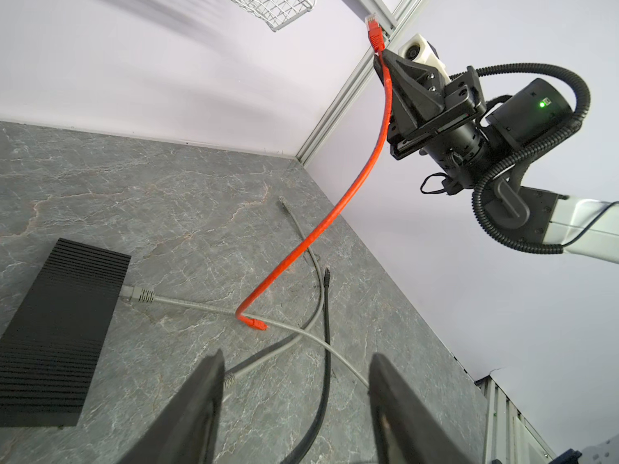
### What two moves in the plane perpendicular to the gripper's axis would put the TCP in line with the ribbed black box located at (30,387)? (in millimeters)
Go 183 mm left and 103 mm down.

